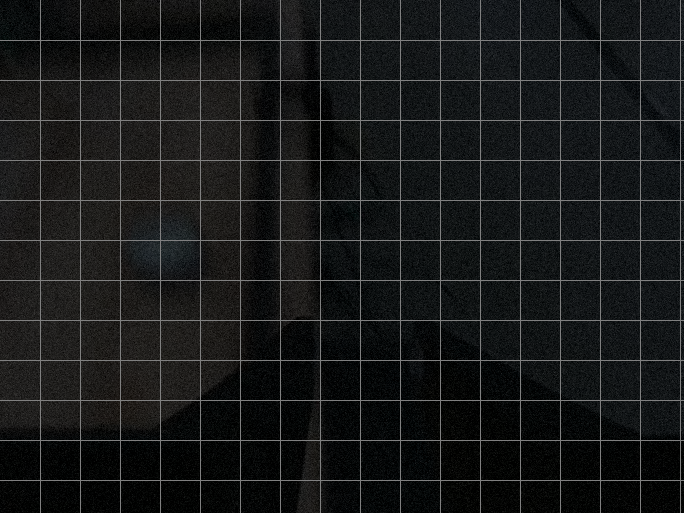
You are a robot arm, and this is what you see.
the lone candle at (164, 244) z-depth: 34.2 centimetres
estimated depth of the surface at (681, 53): 227.3 centimetres
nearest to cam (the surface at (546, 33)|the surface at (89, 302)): the surface at (89, 302)
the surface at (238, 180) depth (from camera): 43.2 centimetres
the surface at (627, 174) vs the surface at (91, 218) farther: the surface at (627, 174)
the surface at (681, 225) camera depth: 160.1 centimetres
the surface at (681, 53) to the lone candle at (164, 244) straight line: 277.6 centimetres
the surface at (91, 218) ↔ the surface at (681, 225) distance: 181.6 centimetres
